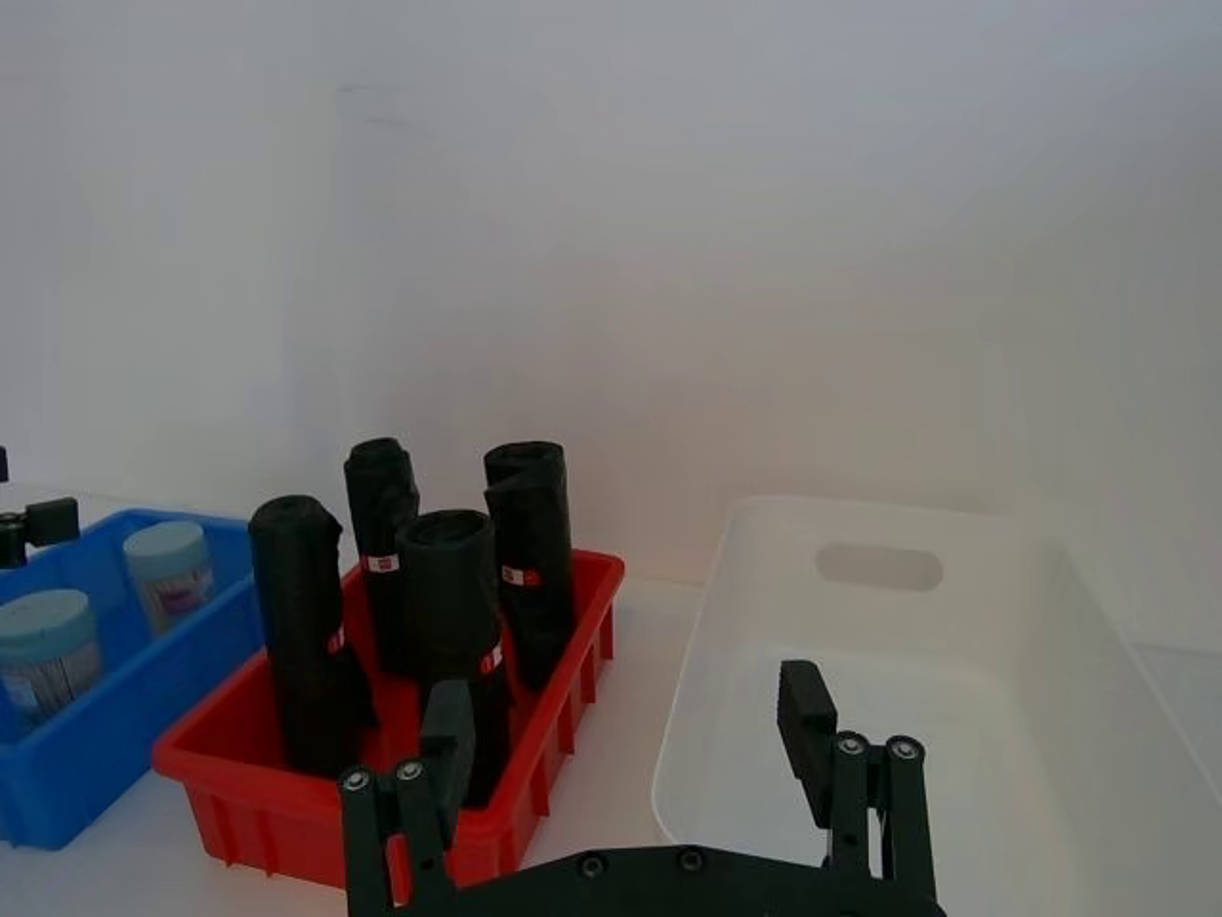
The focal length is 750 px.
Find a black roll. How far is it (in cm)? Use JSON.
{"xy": [325, 702], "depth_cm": 39.7}
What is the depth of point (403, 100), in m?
0.524
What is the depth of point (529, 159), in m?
0.517
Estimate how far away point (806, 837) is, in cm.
38.2
